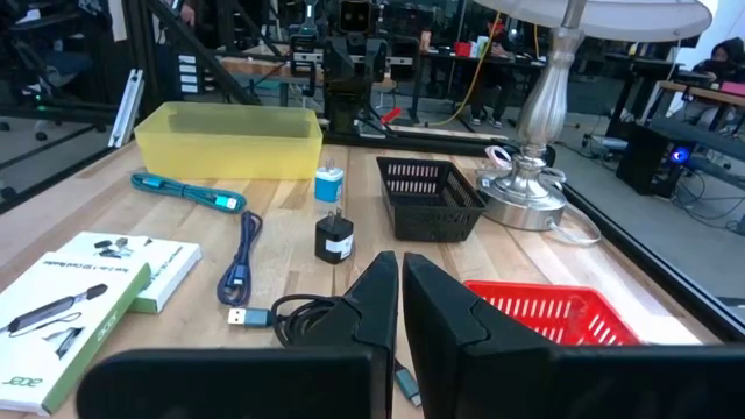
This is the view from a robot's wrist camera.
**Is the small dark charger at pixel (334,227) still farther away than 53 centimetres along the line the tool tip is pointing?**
nope

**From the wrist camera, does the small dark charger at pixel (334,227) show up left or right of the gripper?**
Left, that's it.

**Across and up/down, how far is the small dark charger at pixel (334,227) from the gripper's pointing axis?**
Move 4.7 centimetres to the left and 9.9 centimetres down.

